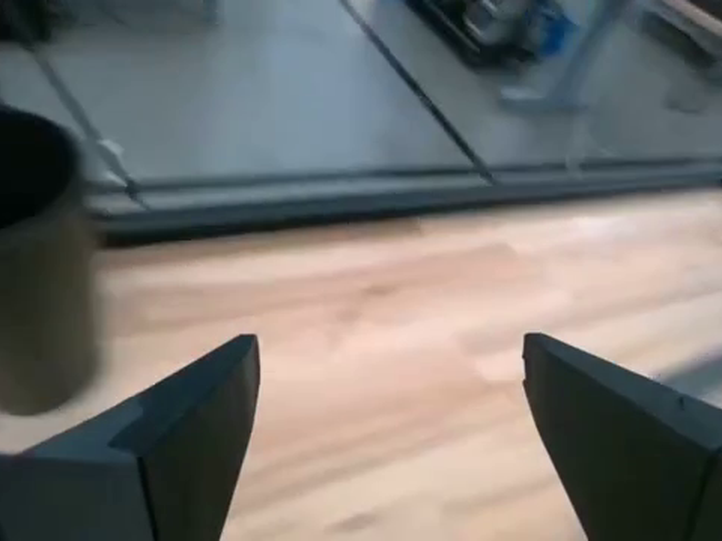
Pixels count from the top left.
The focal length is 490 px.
Query: Estimate the distance between the camera and the point at (501, 389). Measure in meters.
Result: 0.33 m
Query: If I'm looking through this camera, how far away is the point at (591, 86)? Measure in meters.
Result: 3.31 m
Query: Looking at this photo, is the point at (510, 248) or the point at (458, 154) farther from where the picture was taken?
Result: the point at (458, 154)
Query: Camera distance of the point at (158, 39)? Measure in meters.
Result: 2.38 m
Query: Check which of the point at (6, 123) and the point at (351, 84) is farther from the camera.
Result: the point at (351, 84)
Query: Can you estimate how far the point at (458, 154) is from the point at (501, 389)? Measure in meters.
Result: 2.21 m
Query: How far do you reckon the point at (510, 248) is from the point at (591, 86)? Measure in meters.
Result: 3.44 m
